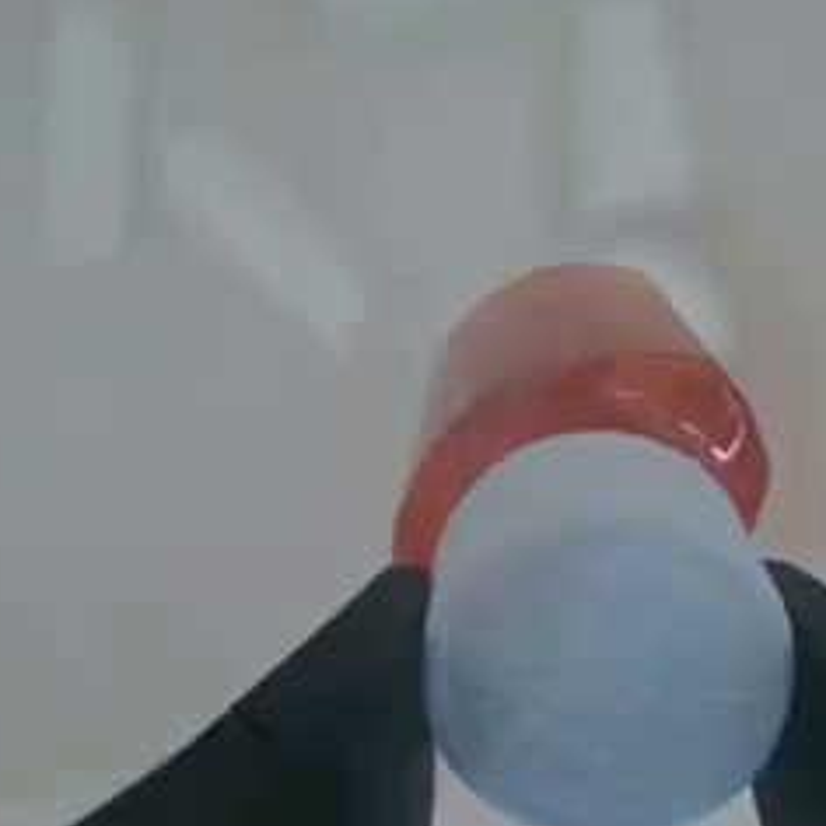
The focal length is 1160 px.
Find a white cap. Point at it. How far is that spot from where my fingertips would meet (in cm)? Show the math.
Where the fingertips would meet: pixel (564, 648), depth ≈ 10.9 cm
White cap: pixel (607, 624), depth ≈ 8.8 cm
Ahead = object depth - fingertip depth = 8.8 - 10.9 = -2.1 cm
Right of the fingertips ≈ 0.1 cm
Down from the fingertips ≈ -0.5 cm
Straight-line distance = √(ahead² + right² + down²) = √((-2.1)² + 0.1² + (-0.5)²) = 2.2 cm
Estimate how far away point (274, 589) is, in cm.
34.7
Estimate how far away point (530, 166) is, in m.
0.366
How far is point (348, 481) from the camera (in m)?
0.352
